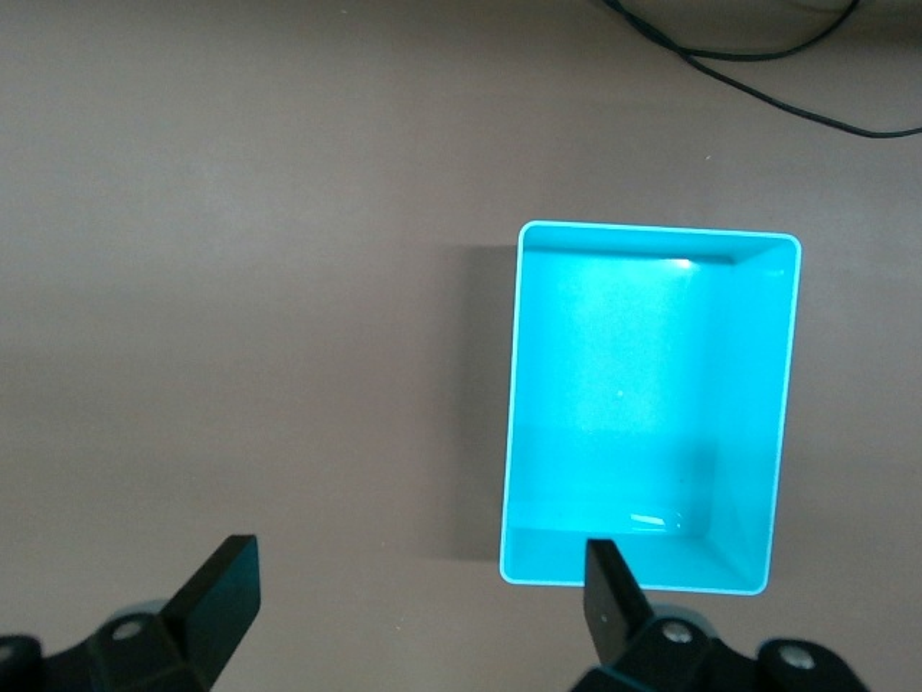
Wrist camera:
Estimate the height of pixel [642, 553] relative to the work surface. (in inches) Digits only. 1.8
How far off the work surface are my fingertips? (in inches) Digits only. 16.6
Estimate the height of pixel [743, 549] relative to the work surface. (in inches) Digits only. 3.2
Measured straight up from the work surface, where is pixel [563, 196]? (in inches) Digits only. 0.0
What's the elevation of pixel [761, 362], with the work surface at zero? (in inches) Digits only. 2.8
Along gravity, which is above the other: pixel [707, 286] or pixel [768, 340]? pixel [768, 340]
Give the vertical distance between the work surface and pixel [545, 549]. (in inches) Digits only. 1.9
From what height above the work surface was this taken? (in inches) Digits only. 22.8
